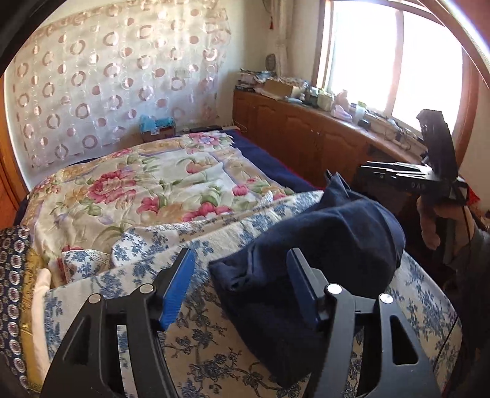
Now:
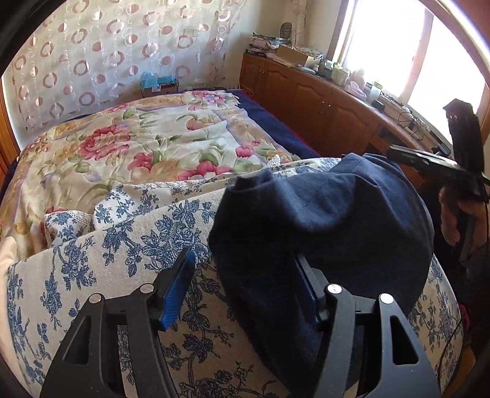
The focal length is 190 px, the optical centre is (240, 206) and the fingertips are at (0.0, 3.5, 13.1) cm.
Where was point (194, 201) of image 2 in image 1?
[197, 241]
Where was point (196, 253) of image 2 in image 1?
[200, 276]
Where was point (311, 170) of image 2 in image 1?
[287, 207]
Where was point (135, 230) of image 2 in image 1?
[156, 263]
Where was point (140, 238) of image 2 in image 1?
[159, 268]
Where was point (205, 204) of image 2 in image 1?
[204, 243]
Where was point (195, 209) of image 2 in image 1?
[197, 247]
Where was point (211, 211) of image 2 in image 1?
[209, 247]
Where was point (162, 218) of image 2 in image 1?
[174, 254]
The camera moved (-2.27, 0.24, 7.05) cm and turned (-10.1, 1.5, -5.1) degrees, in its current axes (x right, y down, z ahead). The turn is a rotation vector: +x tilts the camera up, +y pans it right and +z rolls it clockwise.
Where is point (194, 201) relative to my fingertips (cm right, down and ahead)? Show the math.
In image 1: (197, 241)
Lens distortion: small
Without the rotation = (197, 241) rotated by (10.1, -1.5, 5.1) degrees = (191, 203)
Disparity in x = 191 − 194 = -3 px, too small to triangulate
Depth ≈ 17.7 cm
Right of the camera = (x − centre x) × depth / focal length = (194 − 240) × 17.7 / 190 = -4.3 cm
Down from the camera = (y − centre y) × depth / focal length = (201 − 206) × 17.7 / 190 = -0.5 cm
From the fingertips = (right, down, depth) − fingertips = (-4.3, -0.5, 17.7) − (0.0, 3.5, 13.1) = (-4.3, -4.0, 4.6) cm
Between the fingers? no
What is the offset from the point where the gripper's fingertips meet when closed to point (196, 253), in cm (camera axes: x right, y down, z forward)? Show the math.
In image 1: (200, 276)
Lens distortion: too large to triangulate
Depth ≈ 14.4 cm
Right of the camera ≈ -3.4 cm
Down from the camera ≈ 3.8 cm
From the fingertips = (right, down, depth) − fingertips = (-3.4, 3.8, 14.4) − (0.0, 3.5, 13.1) = (-3.4, 0.3, 1.3) cm
Between the fingers? maybe
